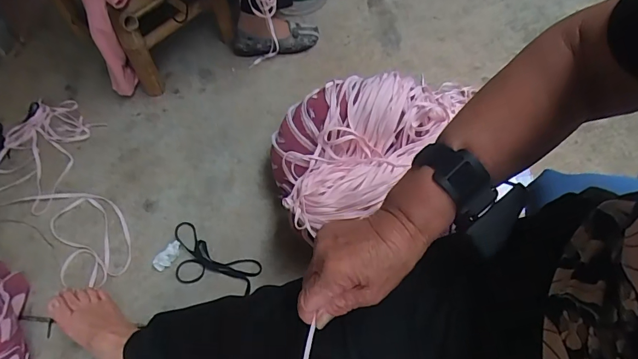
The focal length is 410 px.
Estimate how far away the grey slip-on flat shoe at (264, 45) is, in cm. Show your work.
Opposite edges: (233, 41), (319, 35)
Actual size across the view: about 23.2 cm
Size in the image = sqrt((319 - 233)^2 + (41 - 35)^2) = 86 px
Depth = focal length * actual size / size in the image = 410 * 23.2 / 86 = 110.6 cm
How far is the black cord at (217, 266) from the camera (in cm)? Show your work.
Opposite edges: (176, 226), (260, 274)
Actual size across the view: about 18.8 cm
Size in the image = sqrt((260 - 176)^2 + (274 - 226)^2) = 97 px
Depth = focal length * actual size / size in the image = 410 * 18.8 / 97 = 79.5 cm
